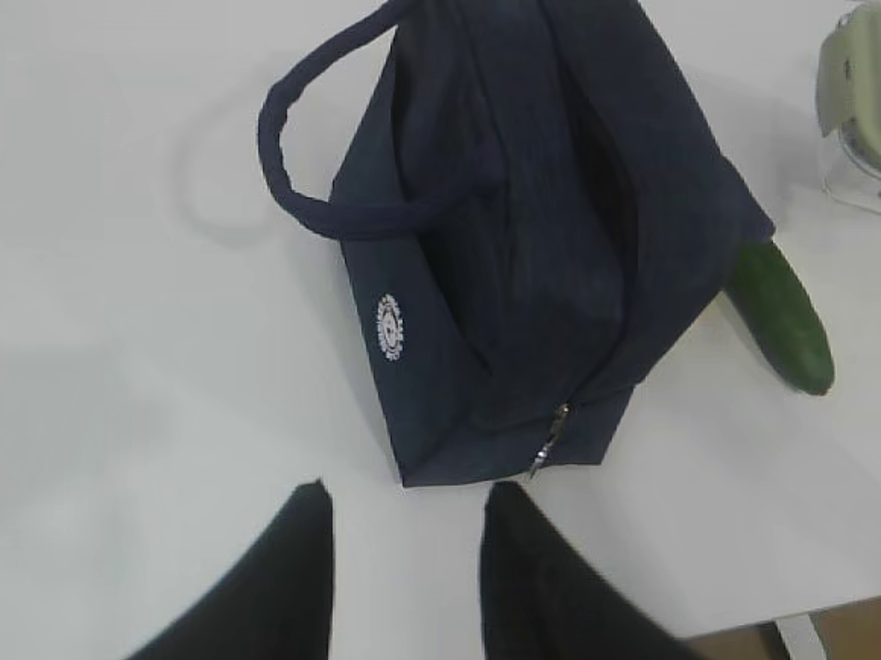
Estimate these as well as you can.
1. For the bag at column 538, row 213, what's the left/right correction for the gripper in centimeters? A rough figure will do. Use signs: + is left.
-5
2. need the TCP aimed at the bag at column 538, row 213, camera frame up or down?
up
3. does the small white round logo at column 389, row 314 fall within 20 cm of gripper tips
no
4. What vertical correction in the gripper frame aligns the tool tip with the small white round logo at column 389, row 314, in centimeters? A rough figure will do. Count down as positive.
6
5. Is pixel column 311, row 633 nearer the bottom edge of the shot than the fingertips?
yes
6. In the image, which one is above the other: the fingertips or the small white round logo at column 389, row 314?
the small white round logo at column 389, row 314
